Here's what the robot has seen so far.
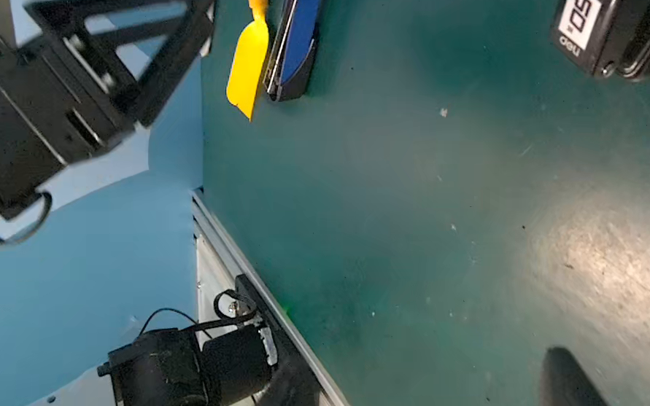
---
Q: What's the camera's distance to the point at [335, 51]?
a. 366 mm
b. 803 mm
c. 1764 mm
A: a. 366 mm
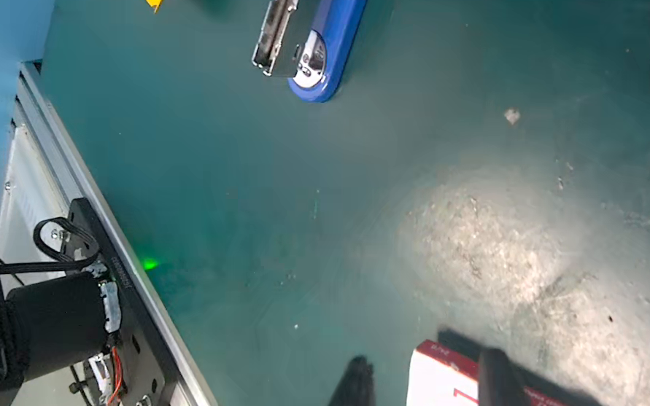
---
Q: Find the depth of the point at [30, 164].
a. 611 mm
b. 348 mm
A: a. 611 mm
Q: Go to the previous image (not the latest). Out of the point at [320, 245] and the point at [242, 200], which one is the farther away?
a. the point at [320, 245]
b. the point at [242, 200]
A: b. the point at [242, 200]
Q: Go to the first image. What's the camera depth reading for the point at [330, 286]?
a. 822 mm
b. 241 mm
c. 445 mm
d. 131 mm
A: c. 445 mm
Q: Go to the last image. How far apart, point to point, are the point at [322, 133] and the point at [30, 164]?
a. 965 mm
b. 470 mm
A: b. 470 mm
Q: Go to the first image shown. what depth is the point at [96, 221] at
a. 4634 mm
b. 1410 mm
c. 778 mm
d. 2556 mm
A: c. 778 mm
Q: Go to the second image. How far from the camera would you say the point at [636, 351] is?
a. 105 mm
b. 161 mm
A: b. 161 mm
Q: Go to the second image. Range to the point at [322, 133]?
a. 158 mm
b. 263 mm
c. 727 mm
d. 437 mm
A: b. 263 mm
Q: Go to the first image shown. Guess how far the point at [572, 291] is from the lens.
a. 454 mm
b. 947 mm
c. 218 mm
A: c. 218 mm
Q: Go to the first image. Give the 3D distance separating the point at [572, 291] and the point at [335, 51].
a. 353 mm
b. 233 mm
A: b. 233 mm
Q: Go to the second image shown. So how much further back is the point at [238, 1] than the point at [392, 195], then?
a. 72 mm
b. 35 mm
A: a. 72 mm
